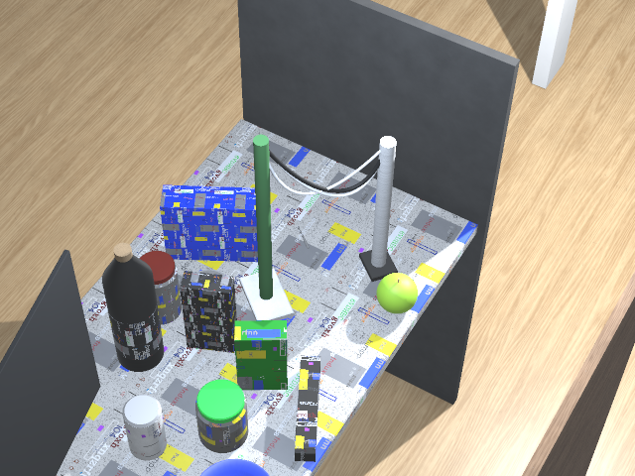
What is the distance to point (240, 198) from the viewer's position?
239.2 cm

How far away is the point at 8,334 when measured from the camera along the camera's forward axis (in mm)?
3263

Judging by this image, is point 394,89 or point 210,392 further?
point 394,89

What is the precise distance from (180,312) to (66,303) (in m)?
0.530

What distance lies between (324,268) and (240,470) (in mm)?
478

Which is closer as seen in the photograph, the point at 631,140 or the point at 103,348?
the point at 103,348

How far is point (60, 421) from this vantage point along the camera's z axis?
199.3 cm

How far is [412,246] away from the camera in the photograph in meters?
2.531

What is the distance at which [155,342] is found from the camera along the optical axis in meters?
2.294

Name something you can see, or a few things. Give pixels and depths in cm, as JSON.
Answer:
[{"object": "bottle", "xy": [133, 310], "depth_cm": 218.7}, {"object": "box", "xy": [208, 310], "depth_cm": 226.8}]

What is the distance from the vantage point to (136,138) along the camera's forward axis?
3702mm

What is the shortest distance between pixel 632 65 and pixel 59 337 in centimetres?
253.4

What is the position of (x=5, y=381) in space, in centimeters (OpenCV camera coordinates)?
(-43.1, 19.8, 174.2)

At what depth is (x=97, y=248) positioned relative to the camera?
11.298 feet

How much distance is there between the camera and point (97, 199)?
3.553 metres

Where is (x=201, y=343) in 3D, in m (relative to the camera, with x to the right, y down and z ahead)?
(-0.216, 0.197, 2.355)

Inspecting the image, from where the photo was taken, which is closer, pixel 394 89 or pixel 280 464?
pixel 280 464

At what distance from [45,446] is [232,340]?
48.0cm
